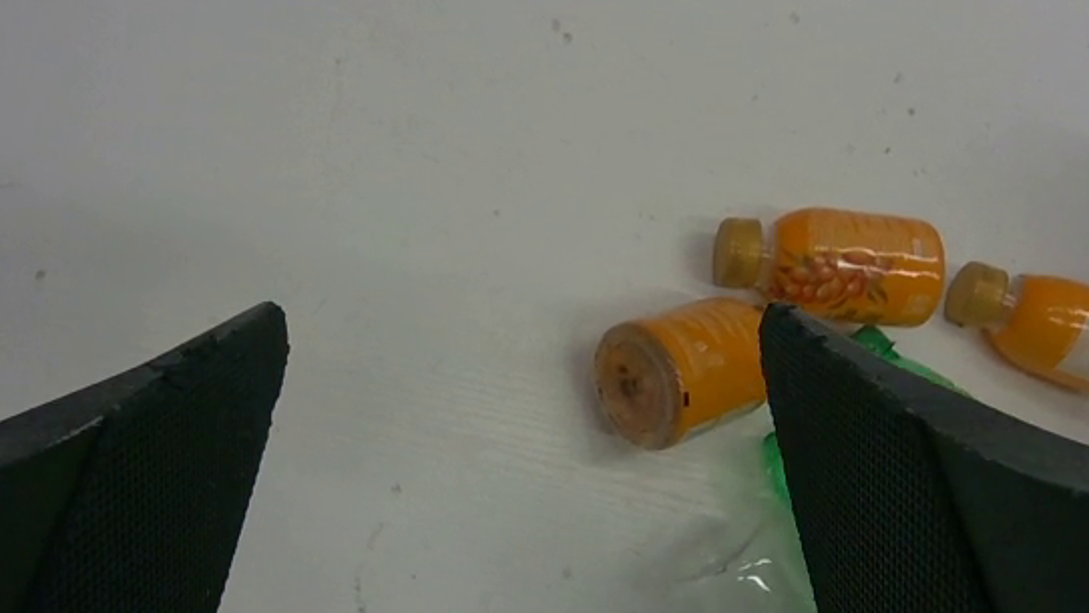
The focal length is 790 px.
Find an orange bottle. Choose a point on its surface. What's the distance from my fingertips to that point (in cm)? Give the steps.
Where the fingertips would meet: at (514, 359), depth ~ 14.8 cm
Orange bottle: at (676, 372), depth ~ 35.6 cm
Ahead = object depth - fingertip depth = 35.6 - 14.8 = 20.8 cm
Right of the fingertips ~ 6.2 cm
Down from the fingertips ~ 4.1 cm
Total distance = sqrt(ahead**2 + right**2 + down**2) = sqrt(20.8**2 + 6.2**2 + 4.1**2) = 22.1 cm
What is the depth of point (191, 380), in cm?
11.3
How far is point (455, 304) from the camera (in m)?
0.412
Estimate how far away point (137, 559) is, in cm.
9.9
